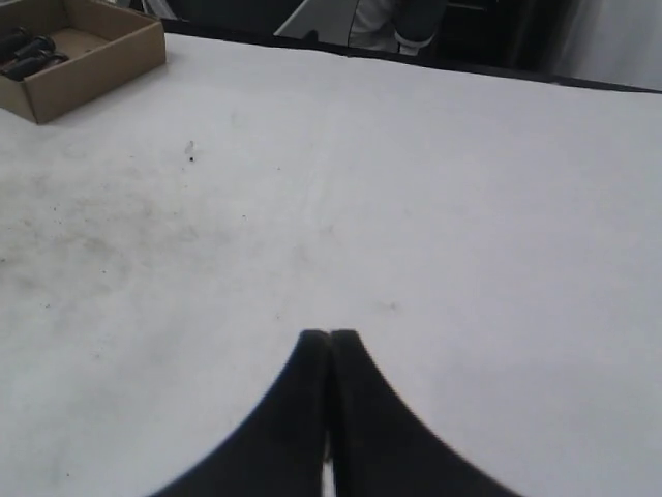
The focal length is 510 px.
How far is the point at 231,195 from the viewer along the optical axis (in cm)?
36.9

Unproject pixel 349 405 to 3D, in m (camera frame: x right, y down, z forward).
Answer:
(0.003, 0.029, 0.083)

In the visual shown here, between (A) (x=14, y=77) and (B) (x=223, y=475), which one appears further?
(A) (x=14, y=77)

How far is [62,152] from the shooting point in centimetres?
38.9

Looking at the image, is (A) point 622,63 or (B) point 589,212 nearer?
(B) point 589,212

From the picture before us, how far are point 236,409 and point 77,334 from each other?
99mm

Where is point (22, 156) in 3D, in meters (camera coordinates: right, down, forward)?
(-0.231, -0.051, 0.382)

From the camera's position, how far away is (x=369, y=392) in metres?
0.087

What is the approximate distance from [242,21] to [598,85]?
58.0 centimetres

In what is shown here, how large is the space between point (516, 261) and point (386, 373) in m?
0.131

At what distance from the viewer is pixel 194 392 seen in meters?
0.257

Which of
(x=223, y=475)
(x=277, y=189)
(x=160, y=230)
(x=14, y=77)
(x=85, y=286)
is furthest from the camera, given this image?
(x=14, y=77)

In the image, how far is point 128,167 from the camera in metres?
0.383

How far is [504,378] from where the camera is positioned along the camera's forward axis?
0.277m

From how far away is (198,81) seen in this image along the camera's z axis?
19.02 inches

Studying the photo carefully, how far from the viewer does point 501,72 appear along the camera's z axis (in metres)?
0.554

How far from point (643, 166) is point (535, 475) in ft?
1.026

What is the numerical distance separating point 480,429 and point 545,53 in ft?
4.401

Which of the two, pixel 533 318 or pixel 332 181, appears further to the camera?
pixel 332 181

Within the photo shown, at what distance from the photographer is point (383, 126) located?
1.484ft

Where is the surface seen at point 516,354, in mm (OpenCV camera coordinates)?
(106, 73, 289)

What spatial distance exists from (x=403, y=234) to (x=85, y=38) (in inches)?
16.35

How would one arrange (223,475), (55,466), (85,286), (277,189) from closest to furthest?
1. (223,475)
2. (55,466)
3. (85,286)
4. (277,189)
